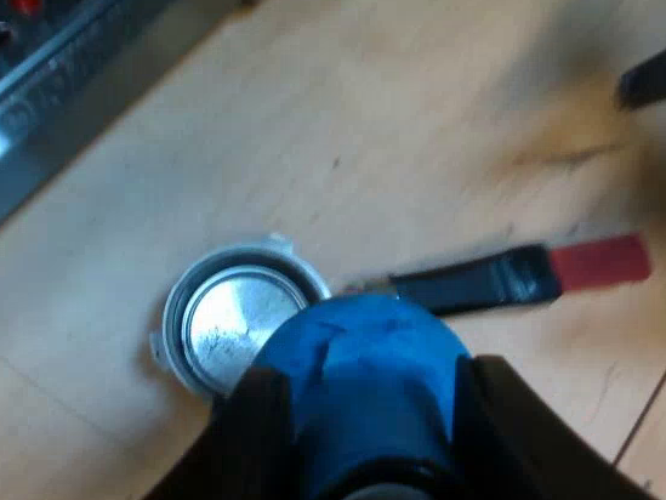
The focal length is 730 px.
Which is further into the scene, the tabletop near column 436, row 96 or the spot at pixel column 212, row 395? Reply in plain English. I'd go with the tabletop near column 436, row 96.
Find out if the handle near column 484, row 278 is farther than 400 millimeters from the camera No.
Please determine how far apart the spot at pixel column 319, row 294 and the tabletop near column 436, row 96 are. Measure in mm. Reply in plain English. Estimated: 131 millimeters.
